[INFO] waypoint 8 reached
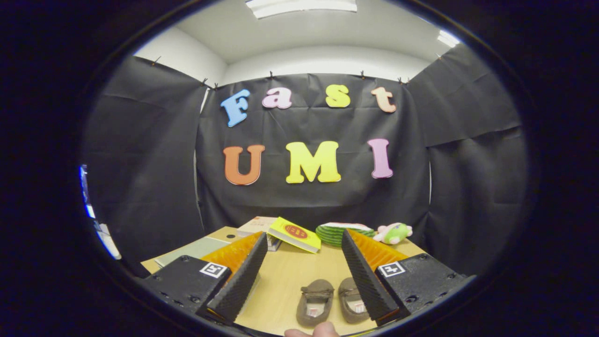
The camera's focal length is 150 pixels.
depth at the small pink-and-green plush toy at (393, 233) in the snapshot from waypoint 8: 58.0 cm.
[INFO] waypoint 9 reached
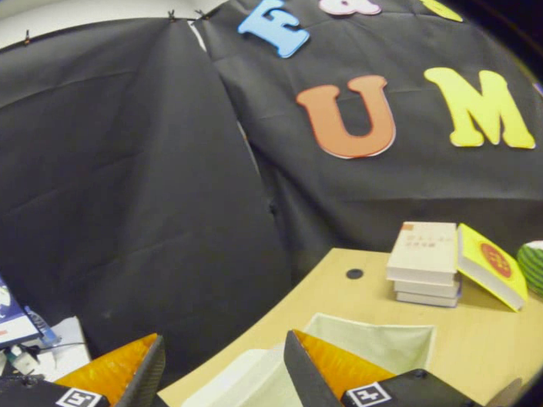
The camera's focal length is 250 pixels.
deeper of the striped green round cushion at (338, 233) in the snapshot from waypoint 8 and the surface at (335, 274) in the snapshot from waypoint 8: The striped green round cushion at (338, 233) in the snapshot from waypoint 8.
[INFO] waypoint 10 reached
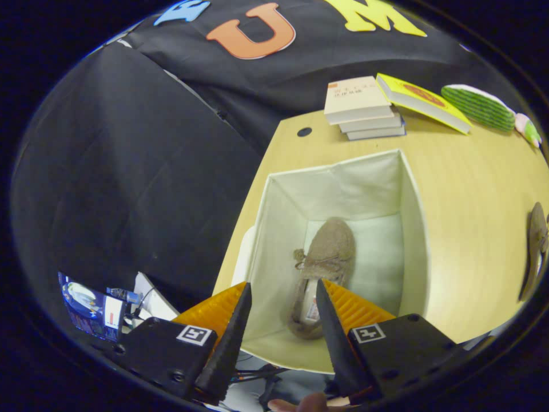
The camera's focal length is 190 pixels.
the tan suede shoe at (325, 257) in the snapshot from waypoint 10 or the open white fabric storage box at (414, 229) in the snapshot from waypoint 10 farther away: The tan suede shoe.
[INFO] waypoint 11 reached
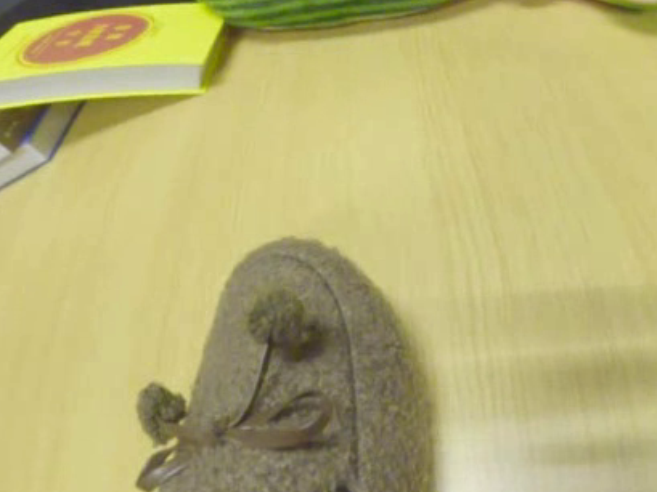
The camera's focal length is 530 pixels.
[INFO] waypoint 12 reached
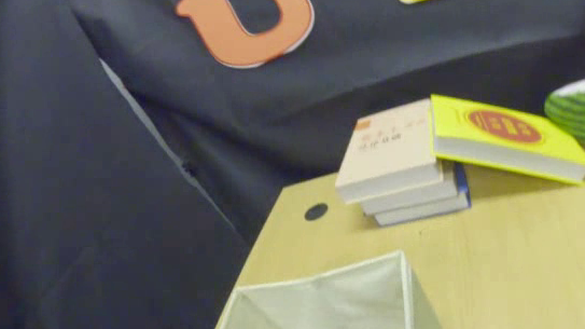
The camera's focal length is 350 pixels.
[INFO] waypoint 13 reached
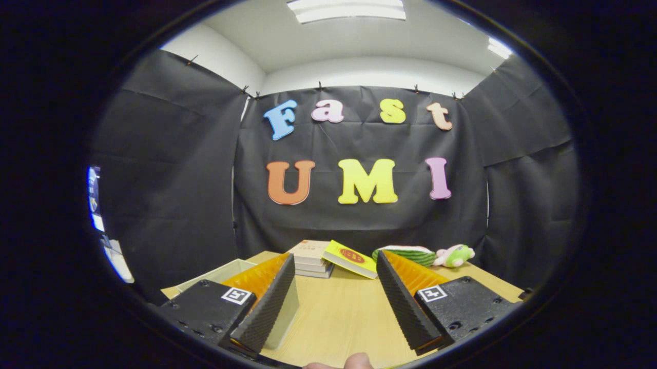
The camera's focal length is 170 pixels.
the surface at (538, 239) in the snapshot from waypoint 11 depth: 23.7 cm.
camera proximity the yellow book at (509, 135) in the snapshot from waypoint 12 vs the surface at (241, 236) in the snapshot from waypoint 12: The yellow book at (509, 135) in the snapshot from waypoint 12.
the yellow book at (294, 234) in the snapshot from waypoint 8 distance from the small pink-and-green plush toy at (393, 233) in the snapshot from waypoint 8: 46.7 cm.
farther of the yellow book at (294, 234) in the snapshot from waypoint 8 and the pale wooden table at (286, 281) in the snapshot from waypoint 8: The yellow book.
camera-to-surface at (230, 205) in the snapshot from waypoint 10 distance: 94.7 cm.
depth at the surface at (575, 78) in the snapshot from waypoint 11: 30.8 cm.
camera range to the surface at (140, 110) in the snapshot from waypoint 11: 48.3 cm.
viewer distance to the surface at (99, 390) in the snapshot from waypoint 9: 4.7 cm.
